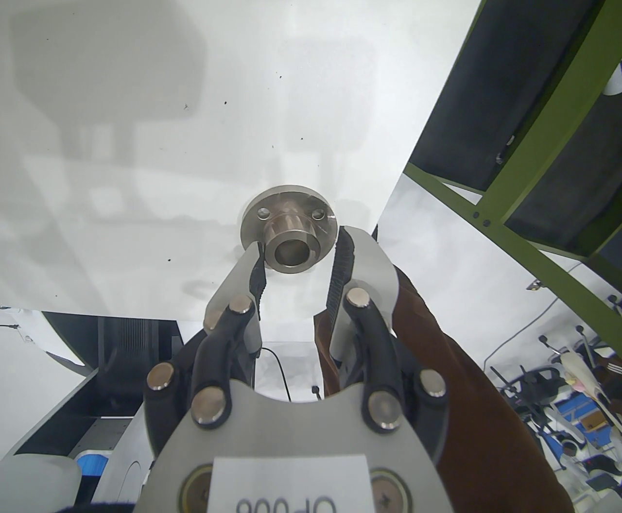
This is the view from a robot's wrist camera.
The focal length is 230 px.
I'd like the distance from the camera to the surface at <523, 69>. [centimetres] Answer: 51.9 centimetres
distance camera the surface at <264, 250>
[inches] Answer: 4.6 inches
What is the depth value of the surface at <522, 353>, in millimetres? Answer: 1970 millimetres
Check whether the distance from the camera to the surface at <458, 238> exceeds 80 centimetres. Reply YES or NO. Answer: YES
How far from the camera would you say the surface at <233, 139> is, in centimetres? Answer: 10.9 centimetres
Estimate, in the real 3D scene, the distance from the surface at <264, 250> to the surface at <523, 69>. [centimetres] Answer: 83.6 centimetres
